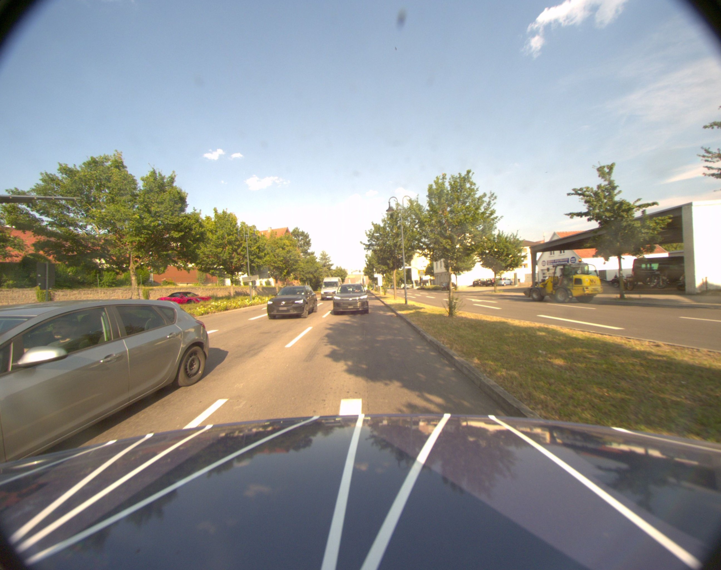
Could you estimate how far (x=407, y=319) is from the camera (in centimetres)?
1069

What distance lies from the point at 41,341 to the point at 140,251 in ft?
41.7

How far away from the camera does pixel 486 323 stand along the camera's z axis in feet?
28.6

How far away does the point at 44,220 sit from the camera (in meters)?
10.9

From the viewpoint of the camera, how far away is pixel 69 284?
2057 centimetres

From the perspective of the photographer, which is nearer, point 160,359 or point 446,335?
point 160,359

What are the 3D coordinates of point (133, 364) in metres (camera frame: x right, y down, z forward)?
(-2.75, 0.92, 3.05)

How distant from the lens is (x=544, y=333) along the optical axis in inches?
275

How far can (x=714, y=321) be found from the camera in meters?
8.36

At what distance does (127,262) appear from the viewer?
12.6 metres

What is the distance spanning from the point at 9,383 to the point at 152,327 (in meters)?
1.64

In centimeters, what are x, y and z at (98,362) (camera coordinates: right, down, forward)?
(-283, 80, 272)

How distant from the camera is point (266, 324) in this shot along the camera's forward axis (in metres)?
11.6

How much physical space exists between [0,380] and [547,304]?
63.4ft

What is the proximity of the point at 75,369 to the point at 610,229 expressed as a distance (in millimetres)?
21862

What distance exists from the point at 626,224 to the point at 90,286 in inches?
1570

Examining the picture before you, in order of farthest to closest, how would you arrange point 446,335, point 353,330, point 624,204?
point 624,204 → point 353,330 → point 446,335

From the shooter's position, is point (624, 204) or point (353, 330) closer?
point (353, 330)

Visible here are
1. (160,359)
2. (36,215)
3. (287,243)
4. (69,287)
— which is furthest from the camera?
(287,243)

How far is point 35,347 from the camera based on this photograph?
2427 millimetres

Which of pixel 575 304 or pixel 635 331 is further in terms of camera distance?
pixel 575 304

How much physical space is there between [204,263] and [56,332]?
2188 cm

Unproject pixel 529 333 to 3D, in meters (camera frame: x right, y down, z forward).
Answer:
(4.59, 1.25, 6.93)
